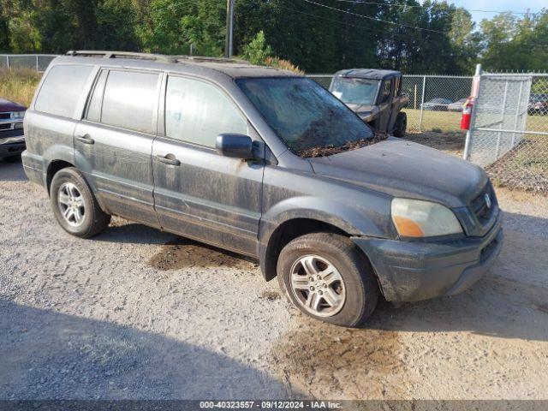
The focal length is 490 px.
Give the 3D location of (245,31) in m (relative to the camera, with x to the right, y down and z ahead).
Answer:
(-2.43, -14.74, 41.44)

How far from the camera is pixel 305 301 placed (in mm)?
3801

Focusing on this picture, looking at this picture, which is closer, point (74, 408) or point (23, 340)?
point (74, 408)

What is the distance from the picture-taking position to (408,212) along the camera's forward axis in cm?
332

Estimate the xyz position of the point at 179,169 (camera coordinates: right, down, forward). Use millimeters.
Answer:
(-818, -315, 4234)

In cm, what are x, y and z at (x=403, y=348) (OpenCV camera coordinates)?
(92, 102, 348)

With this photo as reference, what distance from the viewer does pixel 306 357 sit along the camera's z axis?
333 cm

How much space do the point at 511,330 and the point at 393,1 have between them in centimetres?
6533

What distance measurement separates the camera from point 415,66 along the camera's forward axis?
63.6 m

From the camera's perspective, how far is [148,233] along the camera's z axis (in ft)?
18.5

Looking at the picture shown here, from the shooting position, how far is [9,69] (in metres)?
18.7

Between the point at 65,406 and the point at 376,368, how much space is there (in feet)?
6.31

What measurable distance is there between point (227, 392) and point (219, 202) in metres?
1.60

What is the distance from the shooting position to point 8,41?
39.7m

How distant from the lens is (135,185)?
180 inches

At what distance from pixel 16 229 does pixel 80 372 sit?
3.10m

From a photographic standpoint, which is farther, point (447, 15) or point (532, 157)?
point (447, 15)

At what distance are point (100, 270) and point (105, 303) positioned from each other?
71cm

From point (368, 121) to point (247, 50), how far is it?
1857cm

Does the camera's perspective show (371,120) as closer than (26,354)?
No

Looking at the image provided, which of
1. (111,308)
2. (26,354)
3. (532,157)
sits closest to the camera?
(26,354)

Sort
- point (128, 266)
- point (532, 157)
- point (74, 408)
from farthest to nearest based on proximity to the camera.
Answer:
point (532, 157), point (128, 266), point (74, 408)

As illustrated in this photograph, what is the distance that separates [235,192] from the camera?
13.0 feet
